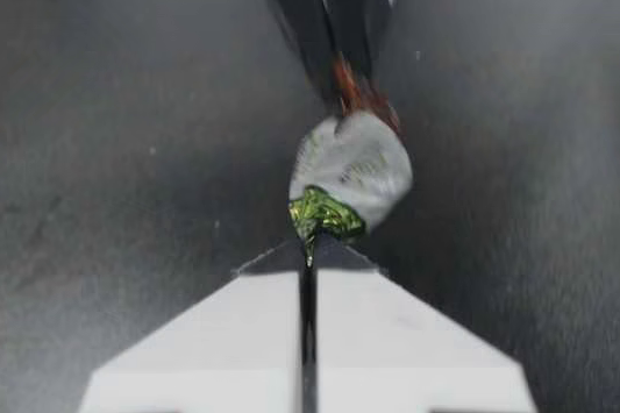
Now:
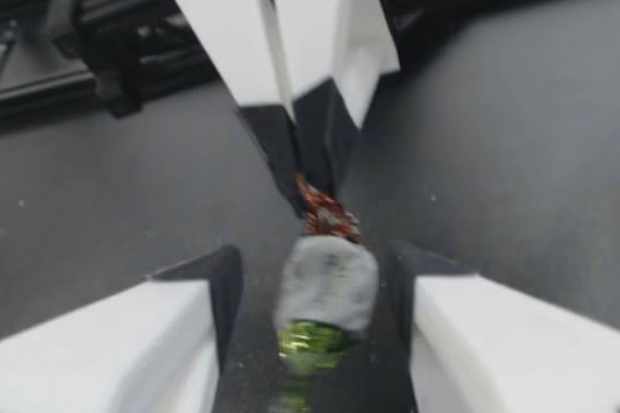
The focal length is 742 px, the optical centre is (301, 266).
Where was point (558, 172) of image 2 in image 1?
[549, 31]
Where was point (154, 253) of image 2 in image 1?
[123, 106]
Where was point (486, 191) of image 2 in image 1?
[473, 49]
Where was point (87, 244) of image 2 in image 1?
[52, 96]
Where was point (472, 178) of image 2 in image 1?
[459, 35]
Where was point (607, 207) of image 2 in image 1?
[596, 71]
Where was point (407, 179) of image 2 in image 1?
[391, 33]
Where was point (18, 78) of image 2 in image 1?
out of view
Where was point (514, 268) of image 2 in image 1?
[497, 133]
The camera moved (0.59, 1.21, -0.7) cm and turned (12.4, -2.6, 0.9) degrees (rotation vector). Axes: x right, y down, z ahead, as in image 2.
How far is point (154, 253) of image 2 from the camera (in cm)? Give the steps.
In image 1: (123, 106)
Lens distortion: small
With the camera's turn undone = (123, 106) rotated by (-12.4, 2.6, -0.9) degrees = (161, 272)
Parallax in y = 272 - 253 = 19 px
Pixels from centre = 272 - 266 = 6 px
Depth = (focal length * move down - pixels from centre * move ahead) / parallax = (742 * 1.21 - 6 * (-0.7)) / 19 = (897.82 - (-4.2)) / 19 = 902.02 / 19 = 47.5 cm
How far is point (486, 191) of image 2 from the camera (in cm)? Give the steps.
In image 1: (473, 49)
Lens distortion: small
With the camera's turn undone = (473, 49) rotated by (-12.4, 2.6, -0.9) degrees = (499, 211)
Parallax in y = 211 - 191 = 20 px
Pixels from centre = 211 - 266 = -55 px
Depth = (focal length * move down - pixels from centre * move ahead) / parallax = (742 * 1.21 - (-55) * (-0.7)) / 20 = (897.82 - 38.5) / 20 = 859.32 / 20 = 43.0 cm
